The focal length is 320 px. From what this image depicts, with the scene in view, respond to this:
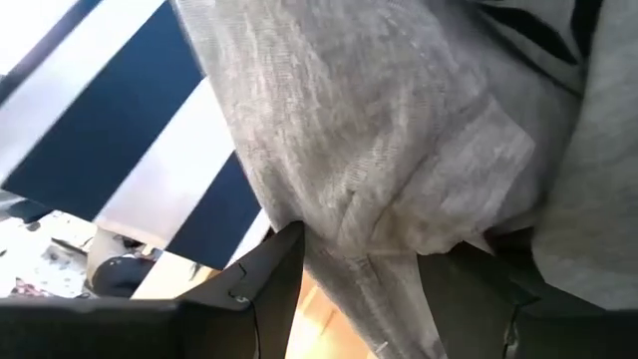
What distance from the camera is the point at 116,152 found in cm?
27.3

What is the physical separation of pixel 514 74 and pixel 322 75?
4.8cm

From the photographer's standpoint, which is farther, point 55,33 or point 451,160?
point 55,33

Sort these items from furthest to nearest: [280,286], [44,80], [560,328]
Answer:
[44,80] → [280,286] → [560,328]

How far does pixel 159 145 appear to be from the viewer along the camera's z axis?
0.959 ft

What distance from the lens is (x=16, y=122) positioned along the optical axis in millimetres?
235

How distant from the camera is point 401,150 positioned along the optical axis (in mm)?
79

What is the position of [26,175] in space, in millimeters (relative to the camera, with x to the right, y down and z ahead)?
(-224, -6, 241)

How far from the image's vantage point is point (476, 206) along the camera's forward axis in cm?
7.9

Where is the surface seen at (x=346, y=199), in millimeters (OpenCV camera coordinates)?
(7, 5, 89)

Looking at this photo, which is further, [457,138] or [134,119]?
[134,119]

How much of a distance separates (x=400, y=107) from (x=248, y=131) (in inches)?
1.86

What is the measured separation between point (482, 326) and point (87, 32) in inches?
12.77

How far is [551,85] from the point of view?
8.1 centimetres

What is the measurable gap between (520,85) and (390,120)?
3.4 centimetres

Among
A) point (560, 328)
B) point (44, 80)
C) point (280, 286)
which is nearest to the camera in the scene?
point (560, 328)

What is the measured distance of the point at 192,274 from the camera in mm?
492

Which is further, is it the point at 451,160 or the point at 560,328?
the point at 451,160

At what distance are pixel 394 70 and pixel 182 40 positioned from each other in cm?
28.8

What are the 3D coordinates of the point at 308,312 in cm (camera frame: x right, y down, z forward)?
(-1.0, 9.7, 24.0)

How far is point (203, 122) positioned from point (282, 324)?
276mm

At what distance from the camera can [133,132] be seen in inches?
10.98

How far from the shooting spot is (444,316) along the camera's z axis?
84 mm
